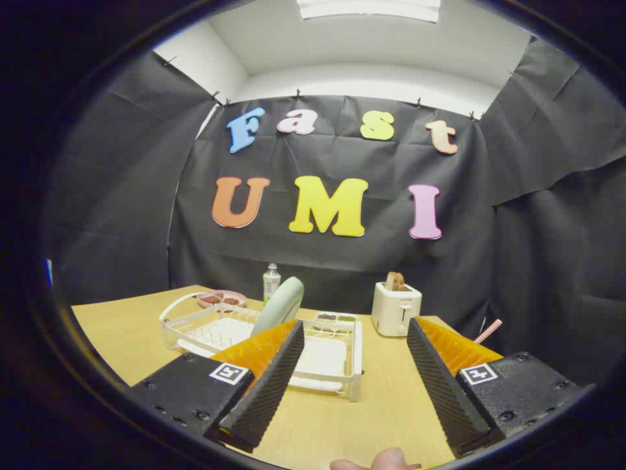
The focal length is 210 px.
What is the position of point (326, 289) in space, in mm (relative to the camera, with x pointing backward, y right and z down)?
(-900, 53, 274)

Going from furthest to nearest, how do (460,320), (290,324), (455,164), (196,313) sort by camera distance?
1. (455,164)
2. (460,320)
3. (196,313)
4. (290,324)

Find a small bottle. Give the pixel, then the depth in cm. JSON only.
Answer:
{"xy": [272, 281], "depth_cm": 67.9}

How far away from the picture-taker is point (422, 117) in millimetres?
941

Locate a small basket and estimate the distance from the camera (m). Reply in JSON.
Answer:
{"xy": [336, 318], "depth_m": 0.702}

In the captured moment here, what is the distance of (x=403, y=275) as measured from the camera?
2.815ft

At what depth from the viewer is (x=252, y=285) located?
0.948 m

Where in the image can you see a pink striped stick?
[488, 331]

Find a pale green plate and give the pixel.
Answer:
[279,305]

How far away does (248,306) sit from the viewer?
78.7 cm

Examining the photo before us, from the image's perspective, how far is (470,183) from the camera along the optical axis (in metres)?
0.837

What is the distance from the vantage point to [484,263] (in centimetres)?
76.4

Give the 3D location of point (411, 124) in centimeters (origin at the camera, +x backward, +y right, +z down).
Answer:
(-94.5, 51.9, -74.2)

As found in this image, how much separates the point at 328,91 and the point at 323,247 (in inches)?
43.44

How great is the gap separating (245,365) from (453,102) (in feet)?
5.423

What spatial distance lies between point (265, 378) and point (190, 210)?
1.185m

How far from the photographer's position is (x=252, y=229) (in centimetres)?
98.6

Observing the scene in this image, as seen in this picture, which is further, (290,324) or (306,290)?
(306,290)

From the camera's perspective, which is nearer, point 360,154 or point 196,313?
point 196,313

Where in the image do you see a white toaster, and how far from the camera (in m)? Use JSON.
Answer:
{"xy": [396, 309], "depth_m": 0.531}

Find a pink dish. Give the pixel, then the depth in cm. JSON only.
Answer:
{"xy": [222, 299], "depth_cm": 77.7}

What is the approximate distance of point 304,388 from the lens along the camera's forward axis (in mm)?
269

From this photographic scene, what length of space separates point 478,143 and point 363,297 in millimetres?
1204
